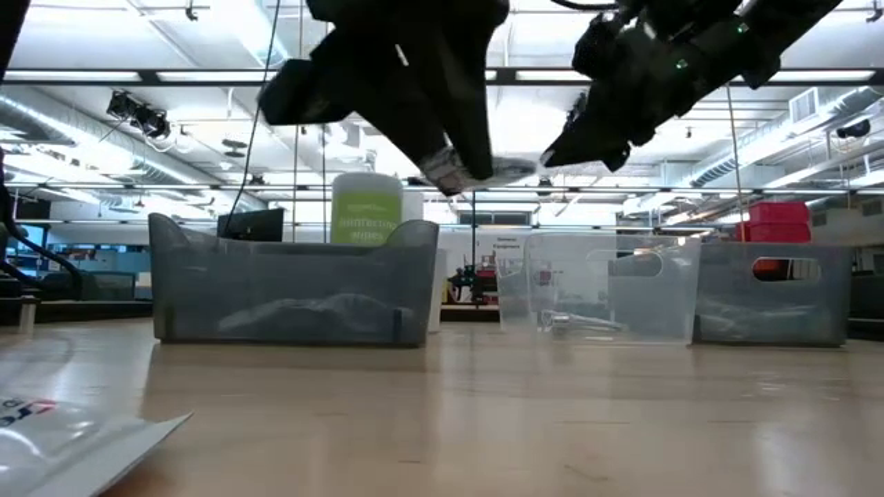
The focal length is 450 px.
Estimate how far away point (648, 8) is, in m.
0.41
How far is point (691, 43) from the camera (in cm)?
38.9
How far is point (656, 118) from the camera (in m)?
0.39
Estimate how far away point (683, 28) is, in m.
0.41
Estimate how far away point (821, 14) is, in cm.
37.5
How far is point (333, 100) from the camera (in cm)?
22.4
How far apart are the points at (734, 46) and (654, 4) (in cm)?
7.9
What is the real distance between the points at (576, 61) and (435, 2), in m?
0.32
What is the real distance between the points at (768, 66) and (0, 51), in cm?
63.5
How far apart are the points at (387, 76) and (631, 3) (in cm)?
33.5
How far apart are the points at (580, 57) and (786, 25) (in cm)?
16.9
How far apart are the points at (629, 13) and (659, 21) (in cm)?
4.6
